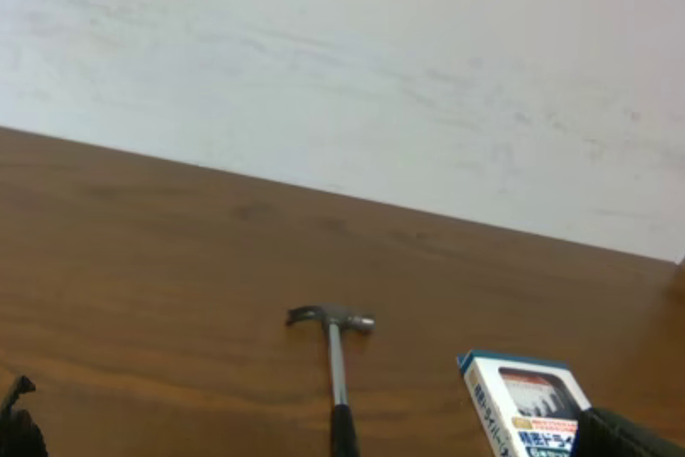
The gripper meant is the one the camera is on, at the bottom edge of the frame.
you're the gripper. is the box located at (524,389) less than 8 in from your fingertips?
Nope
The hammer located at (335,316) on the left side of the tool?
Nope
How much distance separates the camera from the hammer located at (335,316)?
16.2 in.
